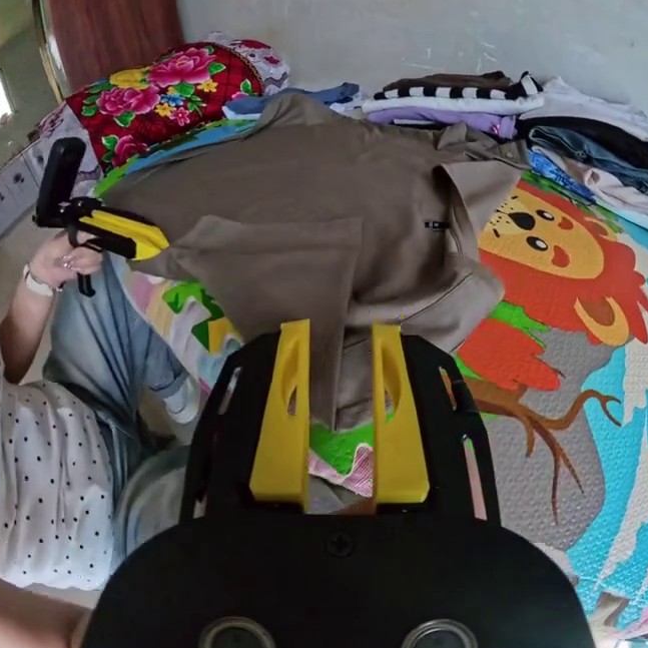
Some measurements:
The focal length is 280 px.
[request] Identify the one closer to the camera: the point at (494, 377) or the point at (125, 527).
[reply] point at (494, 377)
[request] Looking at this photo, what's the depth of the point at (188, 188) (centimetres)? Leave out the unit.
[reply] 47
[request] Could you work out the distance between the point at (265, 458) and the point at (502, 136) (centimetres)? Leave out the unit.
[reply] 68
